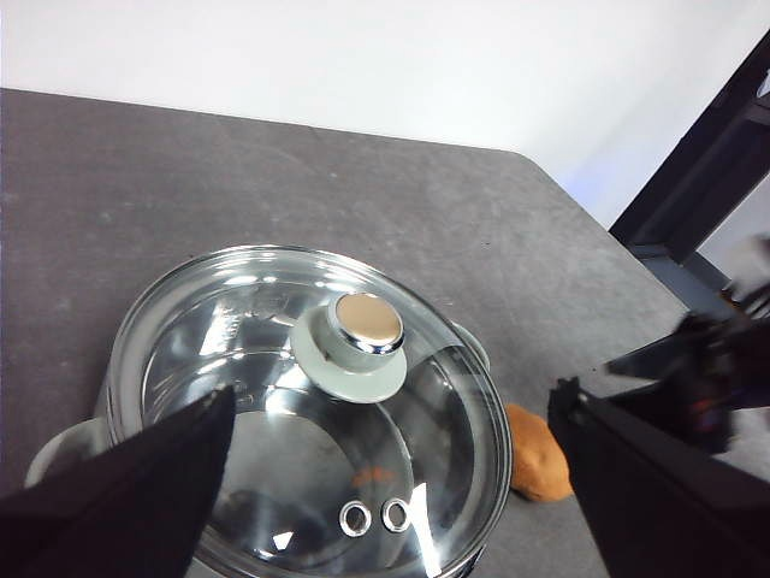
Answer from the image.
### Is the gap between the fingertips and the lid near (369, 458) smaller than 15 centimeters?
(1) No
(2) Yes
1

